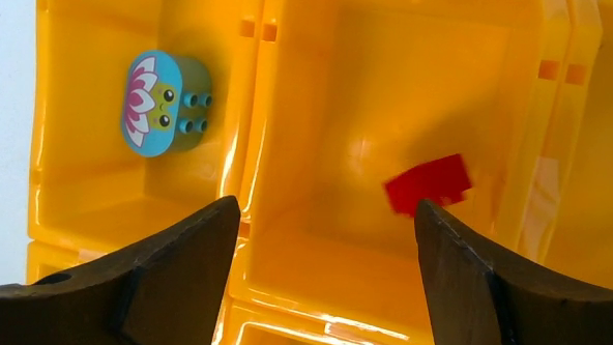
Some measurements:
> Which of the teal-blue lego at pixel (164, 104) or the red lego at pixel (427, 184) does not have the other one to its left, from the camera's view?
The teal-blue lego.
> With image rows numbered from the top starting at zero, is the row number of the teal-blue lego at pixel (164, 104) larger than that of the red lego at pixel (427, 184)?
No.
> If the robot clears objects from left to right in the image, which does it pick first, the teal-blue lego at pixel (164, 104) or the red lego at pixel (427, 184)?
The teal-blue lego.
